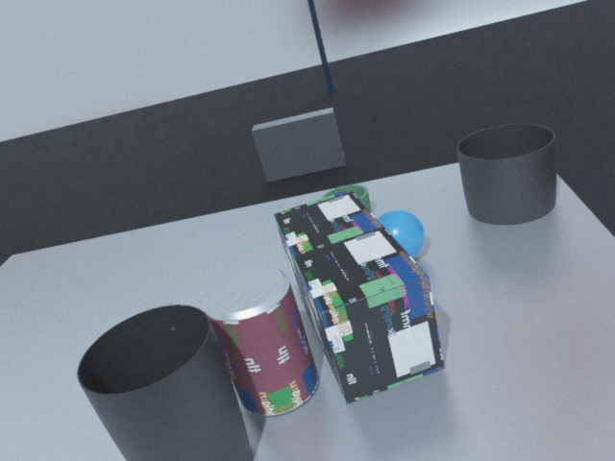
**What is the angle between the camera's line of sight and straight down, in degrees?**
About 64 degrees

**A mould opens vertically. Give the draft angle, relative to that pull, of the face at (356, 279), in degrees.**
About 90 degrees

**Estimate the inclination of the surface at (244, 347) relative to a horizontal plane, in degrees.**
About 90 degrees

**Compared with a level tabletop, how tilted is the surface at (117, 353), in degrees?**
About 89 degrees

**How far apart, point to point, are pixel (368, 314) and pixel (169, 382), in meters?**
About 0.16 m

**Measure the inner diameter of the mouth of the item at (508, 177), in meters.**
About 0.11 m

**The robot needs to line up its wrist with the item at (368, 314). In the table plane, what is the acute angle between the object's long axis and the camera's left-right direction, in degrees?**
About 77 degrees

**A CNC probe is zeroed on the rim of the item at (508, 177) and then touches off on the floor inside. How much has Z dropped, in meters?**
About 0.08 m

